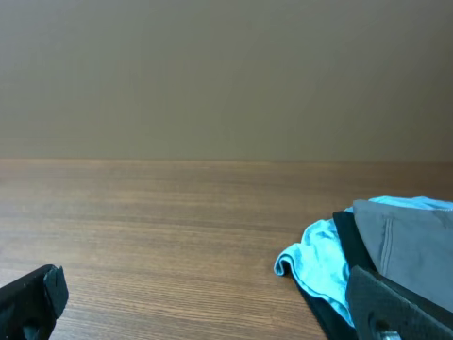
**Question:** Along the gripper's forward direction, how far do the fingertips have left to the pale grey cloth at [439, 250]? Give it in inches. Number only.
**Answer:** 7.4

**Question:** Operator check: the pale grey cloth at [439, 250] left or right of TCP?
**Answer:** right

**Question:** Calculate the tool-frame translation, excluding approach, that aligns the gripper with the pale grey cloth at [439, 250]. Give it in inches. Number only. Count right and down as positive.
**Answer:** (9.7, 5.6)

